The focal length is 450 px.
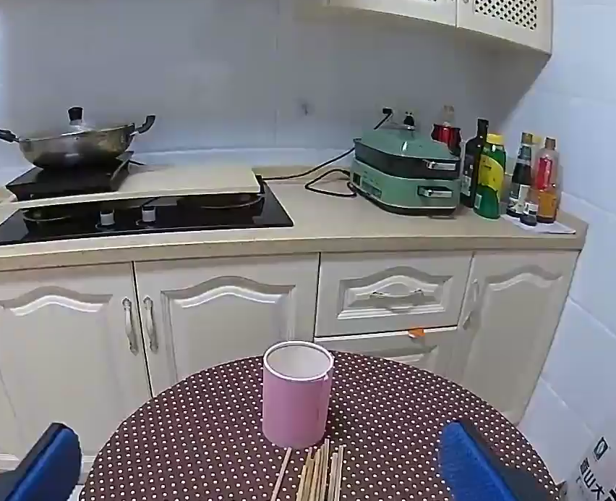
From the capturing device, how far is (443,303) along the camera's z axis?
1086 millimetres

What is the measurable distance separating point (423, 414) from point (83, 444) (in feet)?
3.034

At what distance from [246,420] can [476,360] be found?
0.878 metres

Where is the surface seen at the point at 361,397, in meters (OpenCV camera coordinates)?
(0.076, 0.200, 0.592)

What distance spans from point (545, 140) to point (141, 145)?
4.121 ft

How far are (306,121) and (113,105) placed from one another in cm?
60.7

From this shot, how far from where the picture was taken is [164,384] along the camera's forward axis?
3.241 ft

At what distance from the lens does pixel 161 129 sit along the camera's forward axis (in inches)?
51.30

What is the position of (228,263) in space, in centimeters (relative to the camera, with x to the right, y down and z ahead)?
(-16.5, 2.5, 91.5)

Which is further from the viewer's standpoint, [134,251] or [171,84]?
[171,84]

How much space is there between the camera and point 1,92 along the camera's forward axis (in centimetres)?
110.9

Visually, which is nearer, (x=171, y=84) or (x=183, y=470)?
(x=183, y=470)

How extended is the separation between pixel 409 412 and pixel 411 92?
46.24 inches

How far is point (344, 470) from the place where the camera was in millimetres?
461

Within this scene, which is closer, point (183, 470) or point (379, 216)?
point (183, 470)

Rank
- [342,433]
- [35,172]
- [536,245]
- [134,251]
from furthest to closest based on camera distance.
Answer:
1. [536,245]
2. [35,172]
3. [134,251]
4. [342,433]

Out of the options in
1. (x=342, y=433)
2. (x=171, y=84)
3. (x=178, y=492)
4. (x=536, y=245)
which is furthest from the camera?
(x=171, y=84)

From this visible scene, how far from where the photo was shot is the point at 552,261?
1127 millimetres

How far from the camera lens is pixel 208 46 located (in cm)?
124.4

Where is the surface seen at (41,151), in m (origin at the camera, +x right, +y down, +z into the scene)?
(-0.624, -0.254, 0.913)

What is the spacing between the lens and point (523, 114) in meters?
1.349

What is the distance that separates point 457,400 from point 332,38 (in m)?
1.158

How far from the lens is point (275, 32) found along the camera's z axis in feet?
4.186
